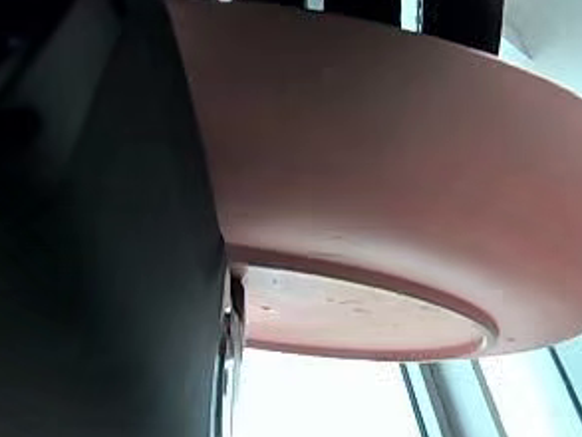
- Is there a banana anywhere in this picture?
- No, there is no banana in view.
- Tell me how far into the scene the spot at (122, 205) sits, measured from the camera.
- Estimated at 5 cm.
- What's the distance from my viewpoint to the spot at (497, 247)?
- Maybe 8 cm.
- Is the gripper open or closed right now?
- It's not clear from this view, since the jaws can't be made out well enough to tell.
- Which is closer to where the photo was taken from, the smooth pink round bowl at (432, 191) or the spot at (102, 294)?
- It looks like the spot at (102, 294) is nearer.
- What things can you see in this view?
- I can see a pink round bowl-like object with a raised ring on its underside, a large dark shape, and a bright background with dark and grey strips.
